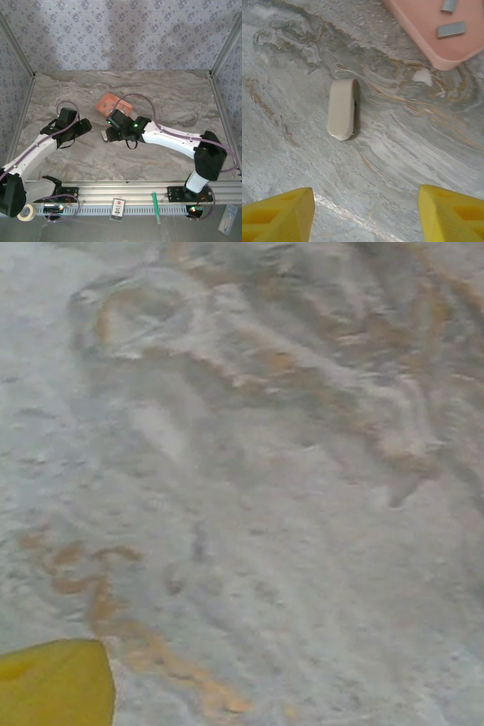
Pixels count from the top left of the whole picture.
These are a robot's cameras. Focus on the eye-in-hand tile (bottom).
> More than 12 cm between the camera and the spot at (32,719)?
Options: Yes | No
No
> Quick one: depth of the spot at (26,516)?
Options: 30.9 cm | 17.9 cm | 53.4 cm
17.9 cm
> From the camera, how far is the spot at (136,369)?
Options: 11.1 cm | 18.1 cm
18.1 cm
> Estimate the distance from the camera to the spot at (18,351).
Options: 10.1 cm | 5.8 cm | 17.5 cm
17.5 cm
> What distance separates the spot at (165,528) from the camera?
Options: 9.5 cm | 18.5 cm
18.5 cm
